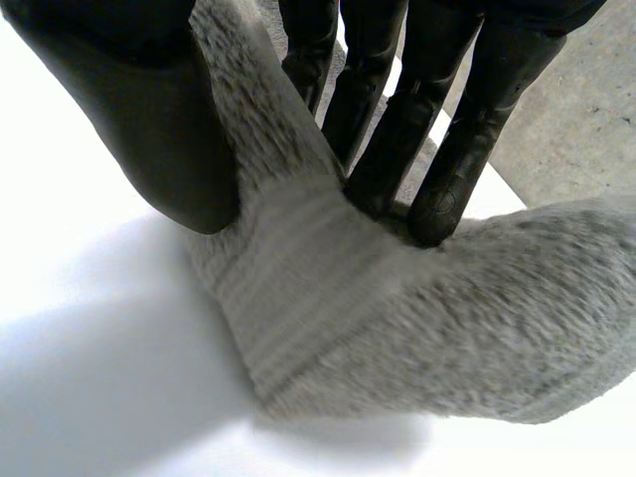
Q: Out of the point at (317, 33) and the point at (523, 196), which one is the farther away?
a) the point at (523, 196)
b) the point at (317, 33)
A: a
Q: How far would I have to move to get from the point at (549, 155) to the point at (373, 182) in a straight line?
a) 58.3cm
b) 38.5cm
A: a
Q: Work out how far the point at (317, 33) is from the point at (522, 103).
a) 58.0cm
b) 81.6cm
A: a
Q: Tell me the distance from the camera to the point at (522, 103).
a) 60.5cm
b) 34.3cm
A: a
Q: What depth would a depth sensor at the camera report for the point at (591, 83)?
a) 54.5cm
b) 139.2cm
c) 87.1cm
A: a
